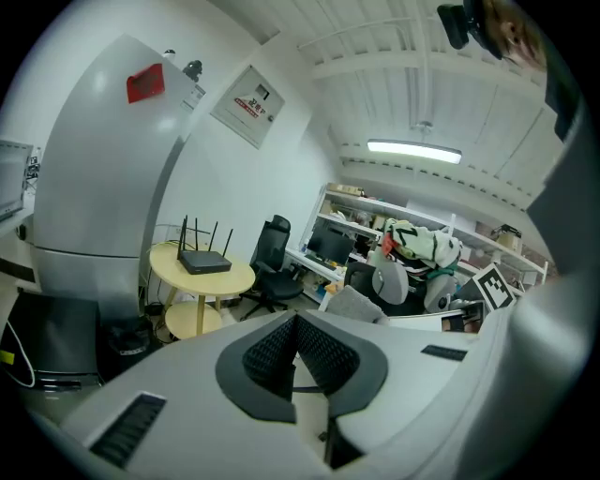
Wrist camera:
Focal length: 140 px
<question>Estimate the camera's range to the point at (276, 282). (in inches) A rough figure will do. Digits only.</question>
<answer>56</answer>
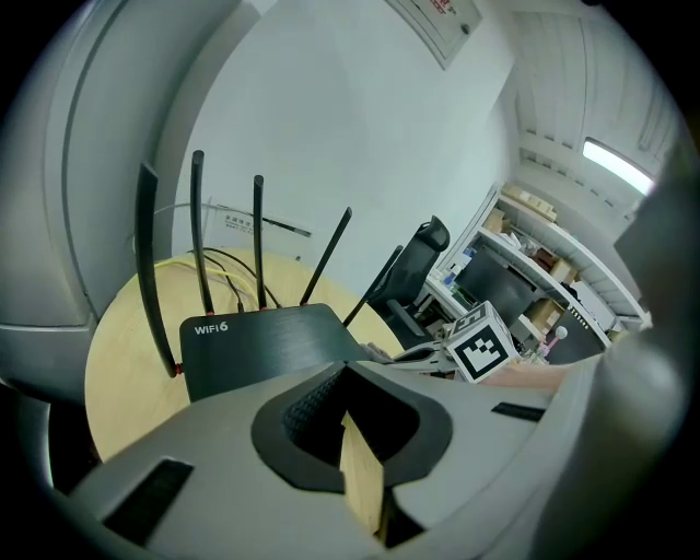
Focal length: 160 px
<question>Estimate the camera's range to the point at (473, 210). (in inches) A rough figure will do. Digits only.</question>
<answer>54</answer>
